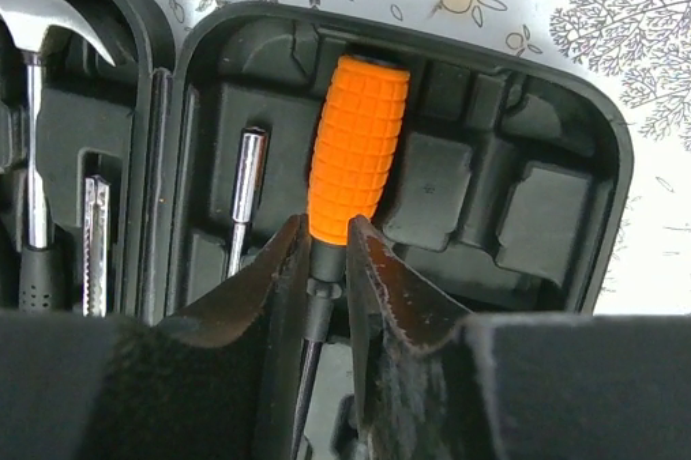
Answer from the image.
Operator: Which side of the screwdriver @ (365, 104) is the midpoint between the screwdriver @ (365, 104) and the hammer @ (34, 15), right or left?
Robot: Left.
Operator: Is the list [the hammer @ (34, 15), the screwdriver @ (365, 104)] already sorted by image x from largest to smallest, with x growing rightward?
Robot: No.
